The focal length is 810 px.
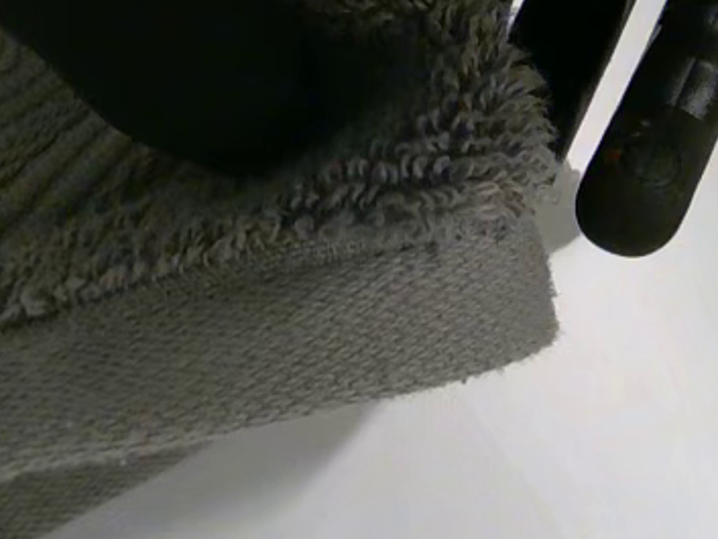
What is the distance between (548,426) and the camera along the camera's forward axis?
22.2 cm

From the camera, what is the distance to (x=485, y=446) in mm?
204

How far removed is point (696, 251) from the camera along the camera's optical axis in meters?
0.323

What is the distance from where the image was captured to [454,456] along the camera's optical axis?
19.6 cm

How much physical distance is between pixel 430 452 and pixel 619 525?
7.2cm

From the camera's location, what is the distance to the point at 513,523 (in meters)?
0.201

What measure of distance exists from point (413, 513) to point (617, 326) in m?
0.114

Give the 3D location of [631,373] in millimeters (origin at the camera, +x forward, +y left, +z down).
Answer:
(257, -88, 33)

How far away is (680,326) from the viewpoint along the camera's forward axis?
29.0 centimetres

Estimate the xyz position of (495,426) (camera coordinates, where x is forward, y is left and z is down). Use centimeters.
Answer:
(20.9, -3.5, 4.0)

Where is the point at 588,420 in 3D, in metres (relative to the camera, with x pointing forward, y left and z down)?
(0.234, -0.067, 0.044)

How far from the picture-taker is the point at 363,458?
0.589 feet

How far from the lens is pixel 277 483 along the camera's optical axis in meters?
0.165

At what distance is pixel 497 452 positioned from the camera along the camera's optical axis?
0.675 feet
